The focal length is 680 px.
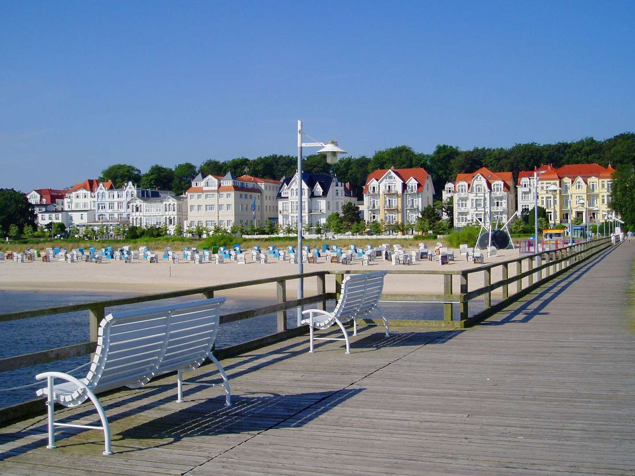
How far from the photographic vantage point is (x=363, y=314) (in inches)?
356

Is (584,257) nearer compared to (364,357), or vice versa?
(364,357)

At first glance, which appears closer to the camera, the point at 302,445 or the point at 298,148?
the point at 302,445

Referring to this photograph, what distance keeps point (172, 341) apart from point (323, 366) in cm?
274

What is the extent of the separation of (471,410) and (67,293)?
32761 mm

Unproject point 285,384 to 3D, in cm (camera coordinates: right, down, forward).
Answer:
(-31, 143, 667)

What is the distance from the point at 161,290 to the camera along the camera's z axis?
3478 centimetres

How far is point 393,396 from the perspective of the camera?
20.2 ft

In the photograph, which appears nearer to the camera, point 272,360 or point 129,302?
point 129,302

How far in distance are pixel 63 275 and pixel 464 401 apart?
146 feet

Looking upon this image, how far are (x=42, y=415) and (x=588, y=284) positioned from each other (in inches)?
717

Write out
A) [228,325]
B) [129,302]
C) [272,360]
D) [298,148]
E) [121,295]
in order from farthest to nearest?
[121,295] > [228,325] > [298,148] > [272,360] > [129,302]

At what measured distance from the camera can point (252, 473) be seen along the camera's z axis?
409 centimetres

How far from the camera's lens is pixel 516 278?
14383 millimetres

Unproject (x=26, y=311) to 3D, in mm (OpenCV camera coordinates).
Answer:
(-2324, 590, 5445)

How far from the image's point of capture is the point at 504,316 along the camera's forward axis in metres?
12.2

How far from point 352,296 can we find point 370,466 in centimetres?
422

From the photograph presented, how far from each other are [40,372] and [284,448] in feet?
33.3

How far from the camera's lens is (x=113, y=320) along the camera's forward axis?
174 inches

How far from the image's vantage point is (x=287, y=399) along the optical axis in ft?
19.8

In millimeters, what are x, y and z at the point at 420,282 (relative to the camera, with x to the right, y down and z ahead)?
(5374, 2323, 35719)

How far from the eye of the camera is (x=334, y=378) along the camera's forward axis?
6934mm

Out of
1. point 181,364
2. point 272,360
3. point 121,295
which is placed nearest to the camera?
point 181,364
